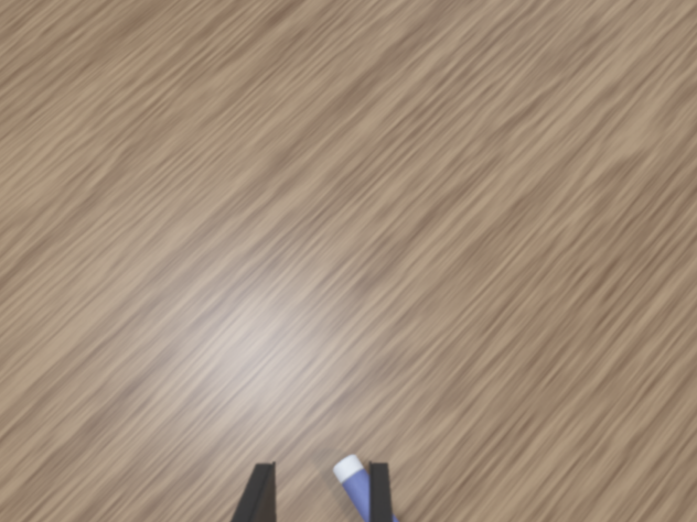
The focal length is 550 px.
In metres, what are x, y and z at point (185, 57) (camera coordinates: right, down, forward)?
(-0.145, -0.182, 0.496)

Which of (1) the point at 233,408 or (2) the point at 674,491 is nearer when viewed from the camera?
(2) the point at 674,491

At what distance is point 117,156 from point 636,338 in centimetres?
41.3

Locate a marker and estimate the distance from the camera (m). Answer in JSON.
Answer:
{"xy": [358, 496], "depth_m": 0.310}

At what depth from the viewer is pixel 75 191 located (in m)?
0.461

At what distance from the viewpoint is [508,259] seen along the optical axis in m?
0.360

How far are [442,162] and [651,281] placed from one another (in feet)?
0.519

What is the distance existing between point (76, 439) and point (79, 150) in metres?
0.242

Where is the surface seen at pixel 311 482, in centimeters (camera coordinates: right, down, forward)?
(-2.2, 13.3, 33.3)

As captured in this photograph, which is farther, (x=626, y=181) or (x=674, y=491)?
(x=626, y=181)

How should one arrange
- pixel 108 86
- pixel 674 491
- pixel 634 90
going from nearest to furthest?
pixel 674 491 → pixel 634 90 → pixel 108 86

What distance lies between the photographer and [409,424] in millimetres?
333

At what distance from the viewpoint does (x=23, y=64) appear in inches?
21.16

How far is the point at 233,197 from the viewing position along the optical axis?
0.425 m

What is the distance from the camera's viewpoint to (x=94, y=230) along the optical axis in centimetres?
44.1

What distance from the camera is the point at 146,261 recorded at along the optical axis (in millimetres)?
419

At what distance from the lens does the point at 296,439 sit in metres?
0.344

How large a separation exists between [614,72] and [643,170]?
0.278ft
